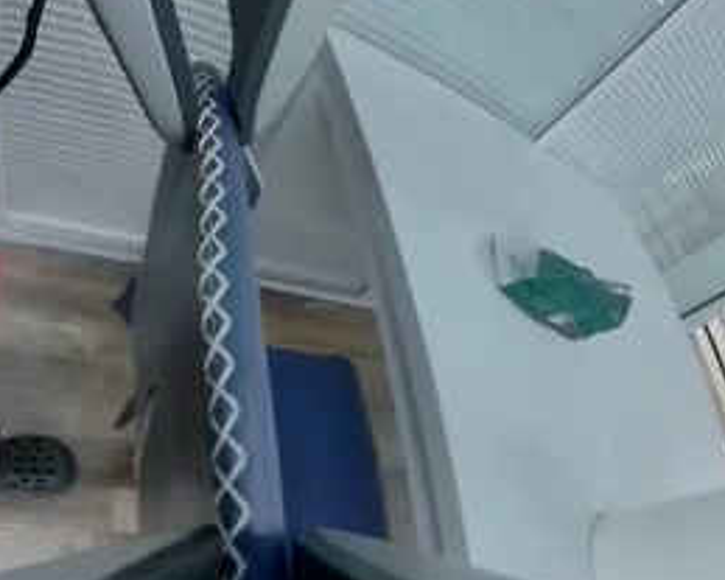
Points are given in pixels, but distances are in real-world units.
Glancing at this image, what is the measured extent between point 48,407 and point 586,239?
45.18 inches

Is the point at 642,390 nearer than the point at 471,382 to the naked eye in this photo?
No

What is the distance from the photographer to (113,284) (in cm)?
98.1

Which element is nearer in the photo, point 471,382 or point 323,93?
point 471,382

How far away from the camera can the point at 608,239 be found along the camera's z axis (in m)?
0.877

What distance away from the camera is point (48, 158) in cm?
71.8

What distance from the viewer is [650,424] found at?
0.563 metres

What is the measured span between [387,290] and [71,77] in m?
0.681

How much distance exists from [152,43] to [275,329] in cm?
111.8

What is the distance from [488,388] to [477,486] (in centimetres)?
9.2

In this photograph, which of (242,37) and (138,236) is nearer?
(242,37)

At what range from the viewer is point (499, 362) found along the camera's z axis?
40.1 centimetres

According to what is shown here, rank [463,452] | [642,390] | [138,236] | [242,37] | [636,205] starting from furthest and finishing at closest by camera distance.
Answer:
[636,205] → [138,236] → [642,390] → [463,452] → [242,37]

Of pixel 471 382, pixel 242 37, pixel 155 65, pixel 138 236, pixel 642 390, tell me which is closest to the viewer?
pixel 155 65

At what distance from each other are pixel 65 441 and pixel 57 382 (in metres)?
0.140

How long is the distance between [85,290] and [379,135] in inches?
33.67

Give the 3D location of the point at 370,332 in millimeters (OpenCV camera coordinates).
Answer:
(30, 140, 1425)

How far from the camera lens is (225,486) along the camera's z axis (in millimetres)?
97

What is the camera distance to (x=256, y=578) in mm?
91

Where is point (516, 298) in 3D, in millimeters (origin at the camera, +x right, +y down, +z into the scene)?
(169, 8, 466)

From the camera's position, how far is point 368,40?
699 millimetres

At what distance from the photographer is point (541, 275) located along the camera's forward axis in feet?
1.441

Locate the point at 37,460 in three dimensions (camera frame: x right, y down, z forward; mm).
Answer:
(-614, 331, 616)
